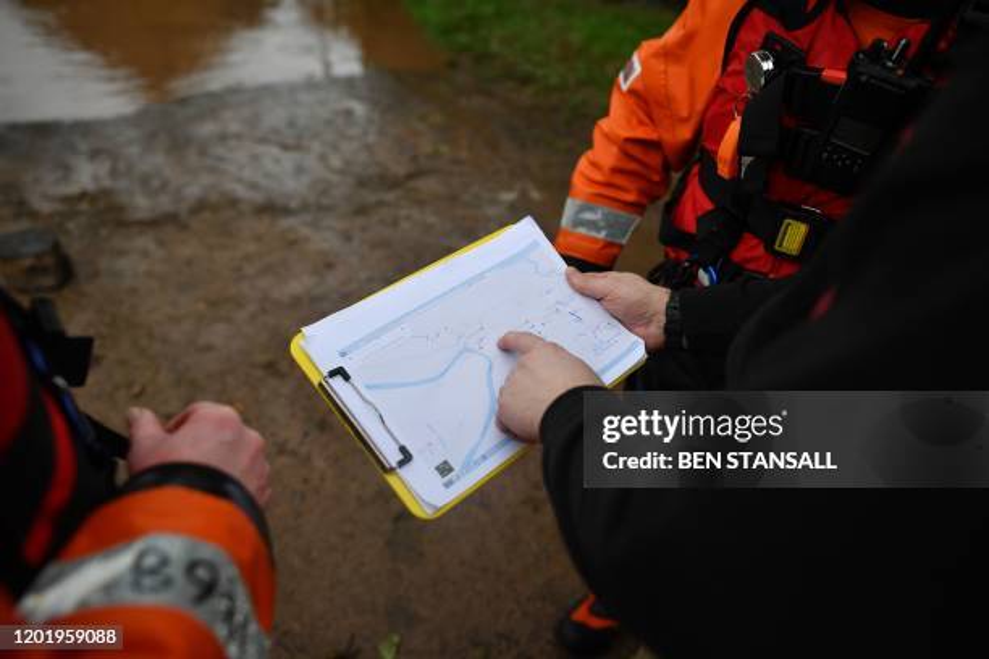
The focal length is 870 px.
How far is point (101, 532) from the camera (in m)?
0.64
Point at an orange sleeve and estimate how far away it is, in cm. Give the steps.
Position in the image: (164, 577)
Edge pixels: (41, 574), (273, 580)
Apparent size = sqrt((273 - 41)^2 + (580 - 574)^2) = 232 px
Actual size: about 17.0 cm
Depth = focal length * actual size / apparent size = 870 * 17.0 / 232 = 63.8 cm
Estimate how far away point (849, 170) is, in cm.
93.6
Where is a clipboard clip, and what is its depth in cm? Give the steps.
Position in the image: (383, 423)
Edge pixels: (336, 367), (401, 467)
Apparent size = sqrt((401 - 336)^2 + (467 - 367)^2) = 119 px
Actual size: about 11.6 cm
Depth = focal length * actual size / apparent size = 870 * 11.6 / 119 = 84.8 cm
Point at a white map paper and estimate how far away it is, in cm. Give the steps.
Position in the image: (459, 354)
Edge pixels: (356, 415), (572, 289)
Apparent size = sqrt((572 - 356)^2 + (415 - 289)^2) = 250 px
Actual size: about 25.9 cm
Depth = focal length * actual size / apparent size = 870 * 25.9 / 250 = 90.1 cm
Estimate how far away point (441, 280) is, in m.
0.94
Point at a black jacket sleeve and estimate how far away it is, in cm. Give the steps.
Position in the image: (723, 310)
Edge pixels: (682, 333), (789, 278)
Apparent size = sqrt((789 - 682)^2 + (333 - 278)^2) = 120 px
Actual size: about 13.6 cm
Depth = focal length * actual size / apparent size = 870 * 13.6 / 120 = 98.6 cm
